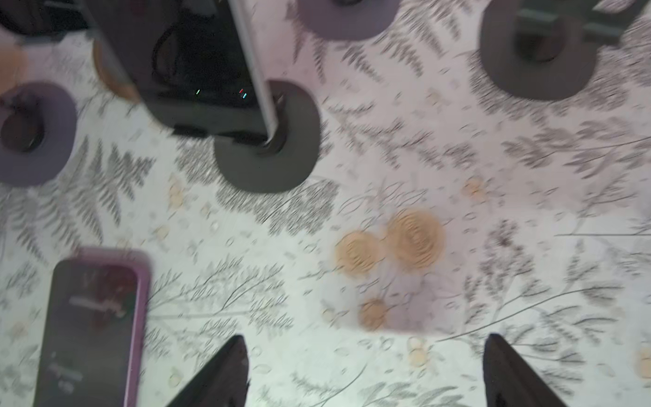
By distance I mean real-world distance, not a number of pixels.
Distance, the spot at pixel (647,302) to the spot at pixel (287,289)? roughly 23.2 centimeters
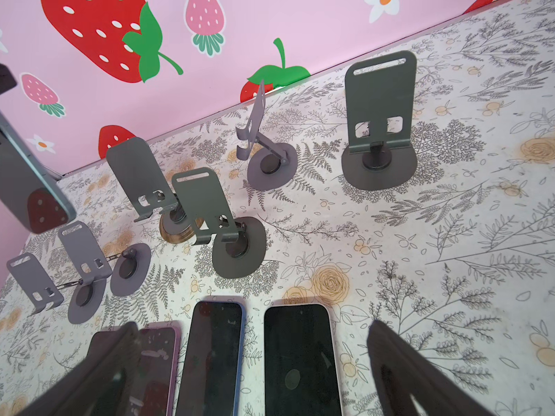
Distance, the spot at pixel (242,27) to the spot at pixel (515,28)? roughly 37.6 centimeters
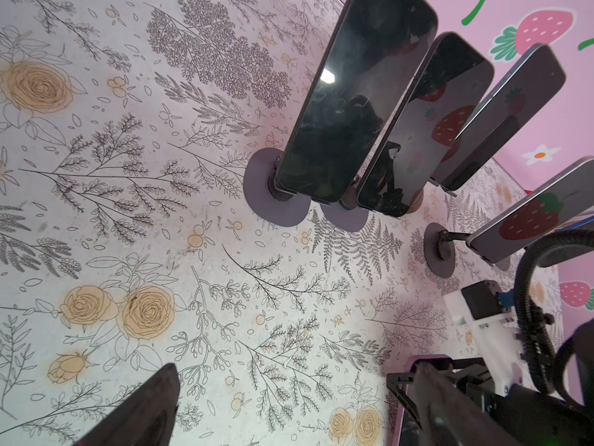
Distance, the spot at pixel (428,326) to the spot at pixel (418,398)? roughly 31.7 centimeters
